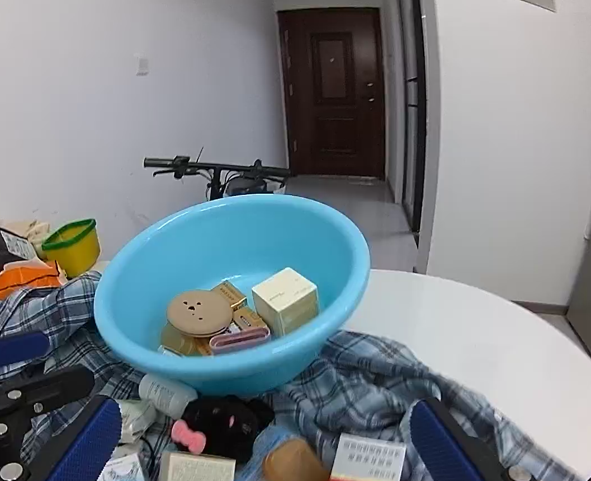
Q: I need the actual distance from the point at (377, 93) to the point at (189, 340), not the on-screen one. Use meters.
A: 4.06 m
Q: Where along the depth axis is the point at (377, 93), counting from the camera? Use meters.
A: 3.79 m
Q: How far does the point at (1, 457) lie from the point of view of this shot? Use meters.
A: 0.07 m
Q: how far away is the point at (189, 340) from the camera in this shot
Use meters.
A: 0.38 m
